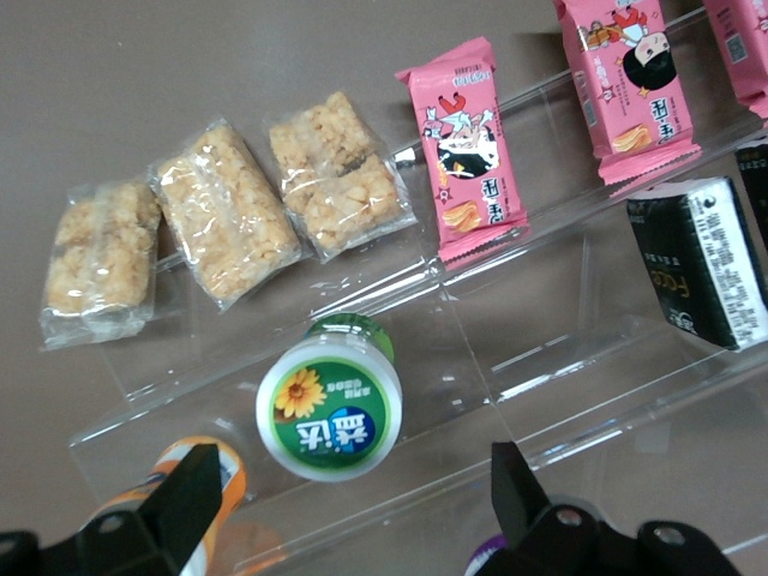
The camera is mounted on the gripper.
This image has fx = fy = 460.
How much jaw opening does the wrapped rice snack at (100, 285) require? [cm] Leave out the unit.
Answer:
6.4
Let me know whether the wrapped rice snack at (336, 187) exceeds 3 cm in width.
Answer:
Yes
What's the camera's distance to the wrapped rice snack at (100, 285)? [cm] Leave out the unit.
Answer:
28.4
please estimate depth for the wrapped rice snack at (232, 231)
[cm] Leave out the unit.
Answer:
29.4
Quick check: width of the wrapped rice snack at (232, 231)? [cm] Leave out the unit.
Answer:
7.3
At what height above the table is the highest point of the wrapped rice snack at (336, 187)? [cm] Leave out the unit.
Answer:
5.6
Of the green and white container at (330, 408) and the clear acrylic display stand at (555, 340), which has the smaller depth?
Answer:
green and white container
